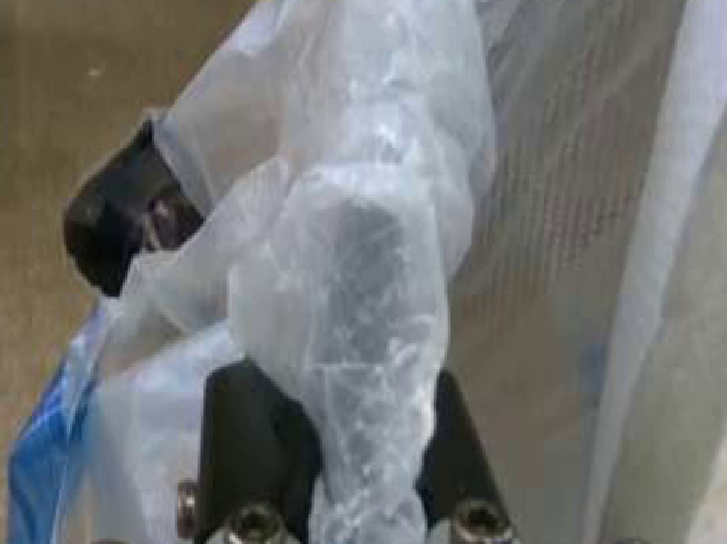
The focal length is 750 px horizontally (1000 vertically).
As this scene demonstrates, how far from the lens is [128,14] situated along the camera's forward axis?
97.3cm

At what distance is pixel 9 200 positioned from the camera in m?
0.667

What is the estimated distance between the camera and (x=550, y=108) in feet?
0.612

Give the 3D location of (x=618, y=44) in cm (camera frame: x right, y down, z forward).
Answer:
(5.7, -3.8, 18.3)

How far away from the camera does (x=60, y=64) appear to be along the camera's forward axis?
2.775 feet

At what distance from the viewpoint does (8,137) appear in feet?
2.384

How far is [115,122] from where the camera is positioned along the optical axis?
0.808 metres

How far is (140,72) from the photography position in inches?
34.92

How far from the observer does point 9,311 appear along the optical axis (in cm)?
58.3

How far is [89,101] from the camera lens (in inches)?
32.06
